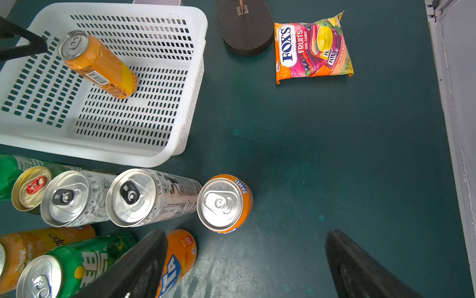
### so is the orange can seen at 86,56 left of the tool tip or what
Yes

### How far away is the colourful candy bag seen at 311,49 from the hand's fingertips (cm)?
About 37.1 cm

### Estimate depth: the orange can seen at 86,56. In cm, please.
About 27.6 cm

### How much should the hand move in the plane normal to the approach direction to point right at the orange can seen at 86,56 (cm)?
26.1 cm to the left and 8.8 cm up

